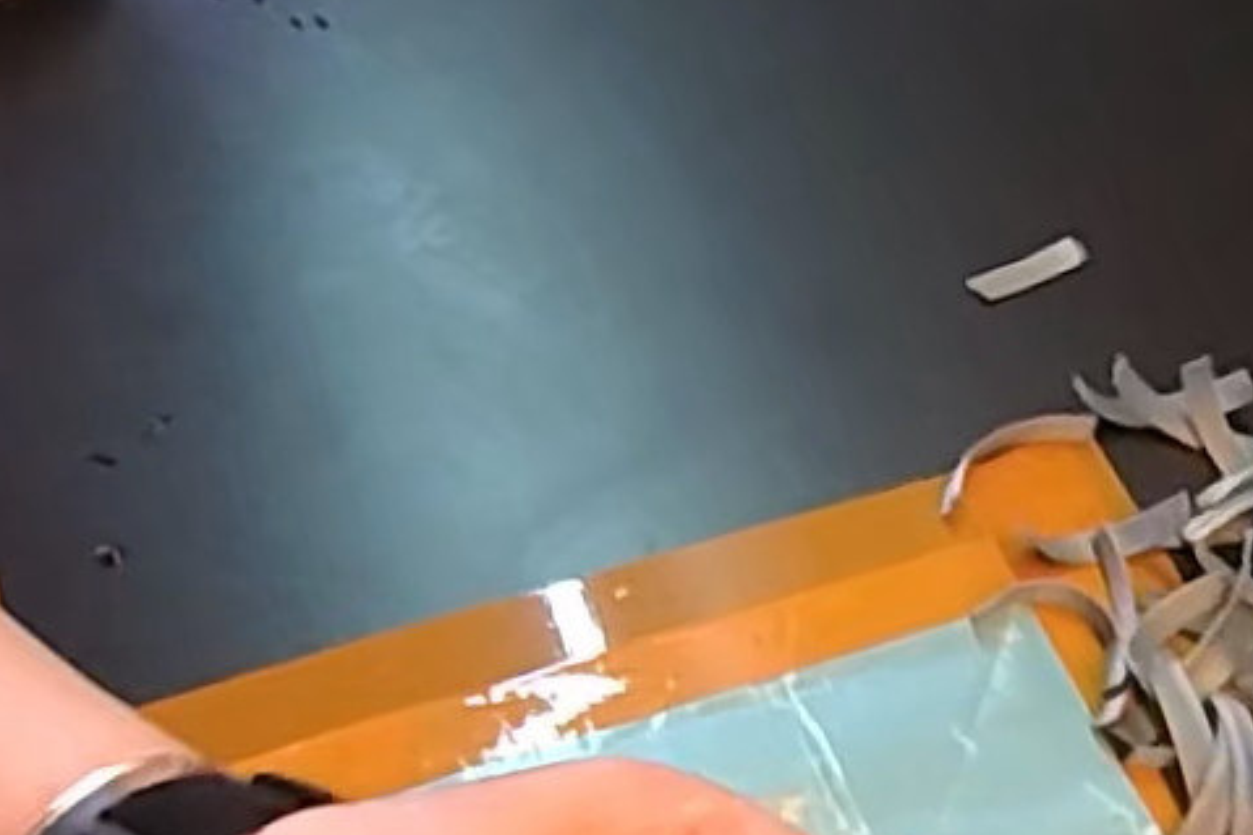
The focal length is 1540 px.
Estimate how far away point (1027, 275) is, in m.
0.453
